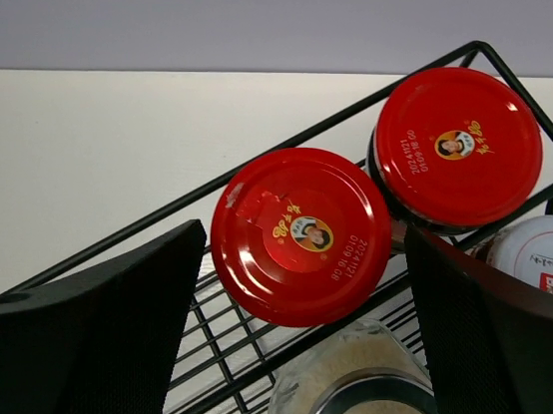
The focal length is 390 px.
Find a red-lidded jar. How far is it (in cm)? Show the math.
Position in the image: (300, 229)
Edges: (300, 148), (300, 326)
Span in the image = 326 − 148 = 178 px
Real span ≈ 6.4 cm
Depth = focal length × real span ÷ span in the image = 390 × 6.4 ÷ 178 = 14.0 cm
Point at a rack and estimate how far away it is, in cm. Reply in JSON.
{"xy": [227, 366], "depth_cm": 37.4}
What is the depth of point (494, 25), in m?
0.378
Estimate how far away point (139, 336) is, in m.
0.100
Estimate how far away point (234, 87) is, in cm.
45.7
